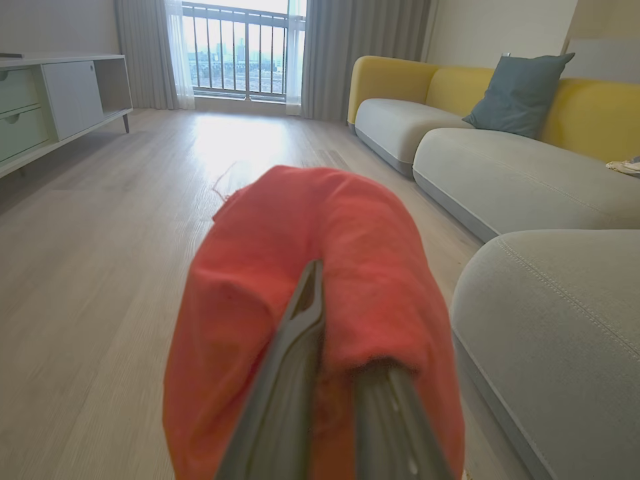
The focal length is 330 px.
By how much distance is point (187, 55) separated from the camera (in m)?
3.18

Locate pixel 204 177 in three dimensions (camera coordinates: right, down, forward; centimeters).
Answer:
(-59.0, -31.8, 170.5)

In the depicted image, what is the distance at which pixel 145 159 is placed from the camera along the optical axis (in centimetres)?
190.0

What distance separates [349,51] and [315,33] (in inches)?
15.32

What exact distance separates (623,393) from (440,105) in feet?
8.36

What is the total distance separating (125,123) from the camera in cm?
232.0

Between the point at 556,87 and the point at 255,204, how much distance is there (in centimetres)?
196.6

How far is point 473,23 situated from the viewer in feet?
8.67

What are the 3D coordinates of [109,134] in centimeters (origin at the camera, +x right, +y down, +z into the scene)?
(-144.0, -72.3, 228.4)

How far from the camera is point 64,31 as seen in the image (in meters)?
2.08

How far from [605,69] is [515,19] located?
98.7cm

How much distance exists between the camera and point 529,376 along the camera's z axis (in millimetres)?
483

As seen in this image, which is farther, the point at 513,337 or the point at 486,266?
the point at 486,266

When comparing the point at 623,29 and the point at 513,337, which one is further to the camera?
the point at 623,29

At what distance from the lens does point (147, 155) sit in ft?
6.46

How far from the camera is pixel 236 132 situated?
2.67 m

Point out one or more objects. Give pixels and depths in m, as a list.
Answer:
- blue pillow [518,93]: 1.577 m
